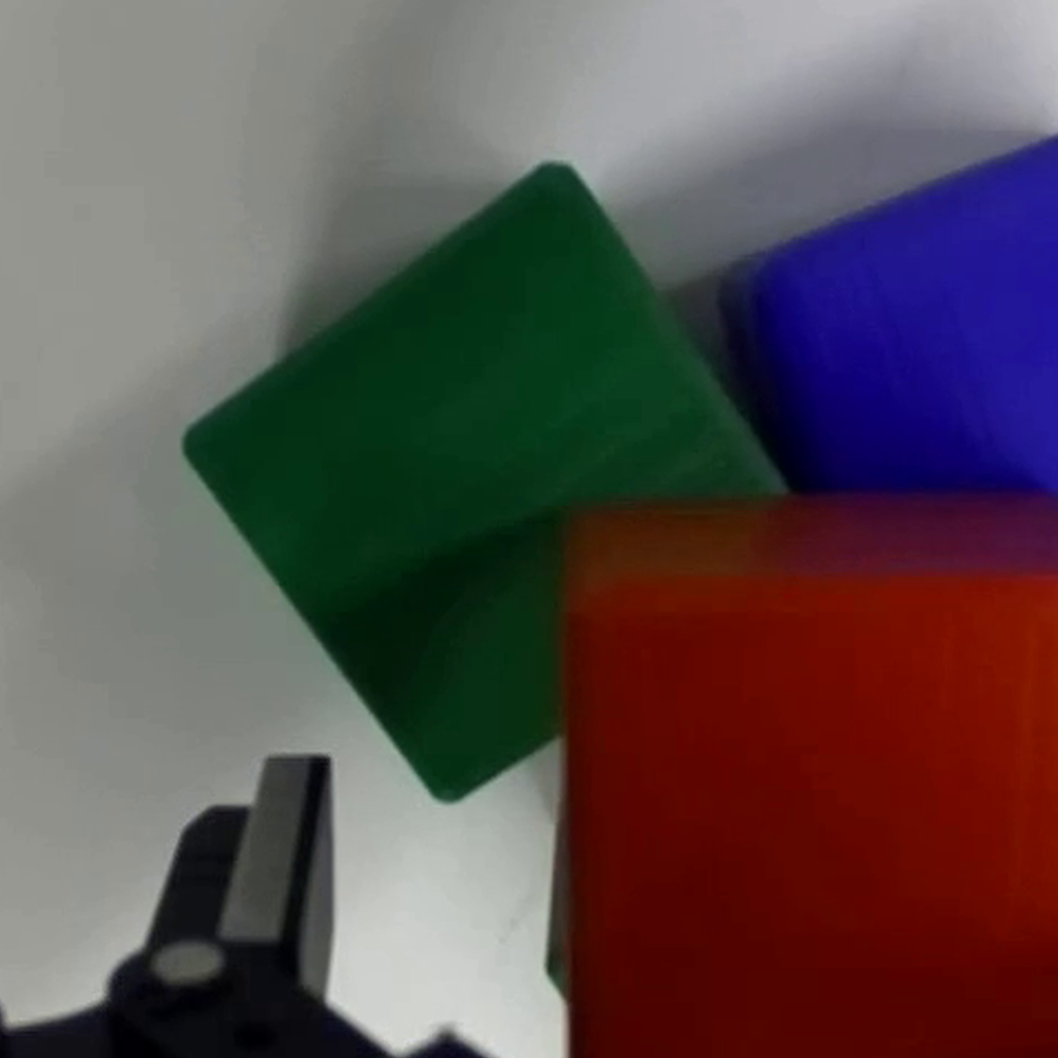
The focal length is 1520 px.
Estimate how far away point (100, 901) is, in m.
0.226
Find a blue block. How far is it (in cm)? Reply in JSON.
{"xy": [1041, 331], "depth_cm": 14.8}
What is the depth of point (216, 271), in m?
0.204
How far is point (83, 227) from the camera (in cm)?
20.5
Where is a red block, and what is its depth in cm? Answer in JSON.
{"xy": [930, 832], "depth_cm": 11.0}
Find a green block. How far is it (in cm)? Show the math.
Location: (464, 453)
Opposite edges: (308, 629), (692, 346)
Size in pixels = sqrt((692 - 308)^2 + (629 - 346)^2) = 477 px
Actual size: about 4.9 cm
Depth = focal length * actual size / size in pixels = 1520 * 4.9 / 477 = 15.6 cm
